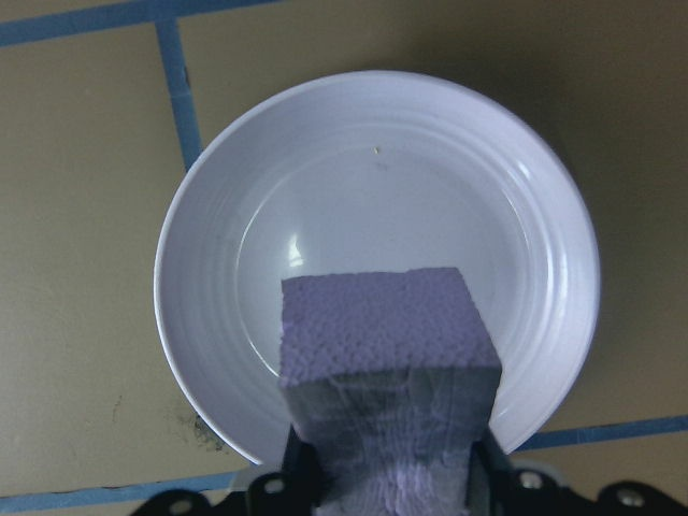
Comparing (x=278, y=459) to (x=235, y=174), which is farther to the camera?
(x=278, y=459)

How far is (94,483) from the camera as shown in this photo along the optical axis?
0.916 feet

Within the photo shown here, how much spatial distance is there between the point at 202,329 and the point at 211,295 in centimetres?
1.7

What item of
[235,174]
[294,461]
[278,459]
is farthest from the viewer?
[278,459]

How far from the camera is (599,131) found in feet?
0.76

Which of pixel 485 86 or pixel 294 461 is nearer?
pixel 294 461

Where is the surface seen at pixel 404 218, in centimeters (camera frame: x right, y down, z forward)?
(2.6, -1.7, 24.0)

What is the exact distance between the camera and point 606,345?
0.847 feet

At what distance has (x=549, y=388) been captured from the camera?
0.24 m

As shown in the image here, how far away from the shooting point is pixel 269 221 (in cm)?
23.8

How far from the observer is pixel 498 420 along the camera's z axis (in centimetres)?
25.0

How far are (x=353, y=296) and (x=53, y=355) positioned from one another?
0.21m

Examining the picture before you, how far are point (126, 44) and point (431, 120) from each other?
143mm

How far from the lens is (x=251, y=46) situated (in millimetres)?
225

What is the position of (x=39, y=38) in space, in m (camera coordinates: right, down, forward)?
(-0.142, -0.099, 0.225)

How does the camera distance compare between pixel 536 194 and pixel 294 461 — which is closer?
pixel 294 461

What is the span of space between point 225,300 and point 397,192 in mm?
99

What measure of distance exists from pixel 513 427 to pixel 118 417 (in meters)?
0.21

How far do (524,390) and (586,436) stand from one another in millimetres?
58

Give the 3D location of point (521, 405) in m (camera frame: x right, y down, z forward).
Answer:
(0.085, 0.075, 0.247)

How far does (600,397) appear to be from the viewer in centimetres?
26.5

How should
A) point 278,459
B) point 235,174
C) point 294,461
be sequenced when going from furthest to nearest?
point 278,459 > point 235,174 > point 294,461

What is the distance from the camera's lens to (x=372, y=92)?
0.695ft
